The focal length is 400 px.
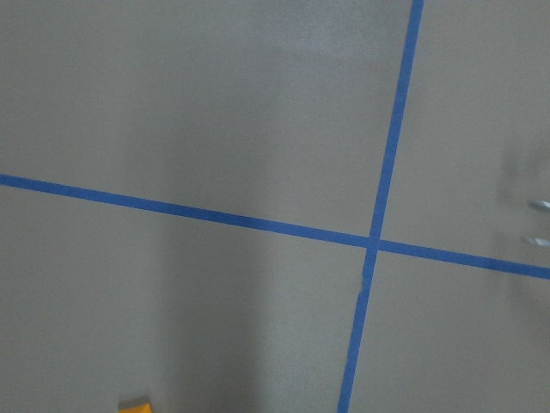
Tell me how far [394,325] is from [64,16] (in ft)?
1.361

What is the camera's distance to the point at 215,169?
36.4cm

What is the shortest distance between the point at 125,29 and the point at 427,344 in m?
0.398

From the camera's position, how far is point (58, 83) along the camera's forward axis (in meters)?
0.366

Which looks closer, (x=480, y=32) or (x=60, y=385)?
(x=480, y=32)

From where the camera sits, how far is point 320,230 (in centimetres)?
36.2

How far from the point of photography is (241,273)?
0.367 m

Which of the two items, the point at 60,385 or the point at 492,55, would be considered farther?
the point at 60,385

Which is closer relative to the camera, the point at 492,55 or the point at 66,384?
the point at 492,55

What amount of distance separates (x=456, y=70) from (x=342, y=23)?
0.109 meters

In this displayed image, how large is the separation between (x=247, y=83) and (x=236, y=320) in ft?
0.714

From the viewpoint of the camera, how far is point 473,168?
355mm

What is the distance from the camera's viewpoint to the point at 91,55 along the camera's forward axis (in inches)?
14.34

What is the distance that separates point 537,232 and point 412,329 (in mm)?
141

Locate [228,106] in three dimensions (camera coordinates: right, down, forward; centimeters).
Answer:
(-4.4, -9.0, 36.1)

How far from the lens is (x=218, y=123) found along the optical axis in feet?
1.188

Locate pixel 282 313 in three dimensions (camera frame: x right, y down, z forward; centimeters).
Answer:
(0.6, 10.0, 36.7)

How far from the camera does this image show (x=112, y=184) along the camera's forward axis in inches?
14.49

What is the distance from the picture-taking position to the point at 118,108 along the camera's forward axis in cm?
36.5

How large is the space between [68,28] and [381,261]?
0.357 metres

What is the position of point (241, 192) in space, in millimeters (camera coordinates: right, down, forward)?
(-32, -12, 364)
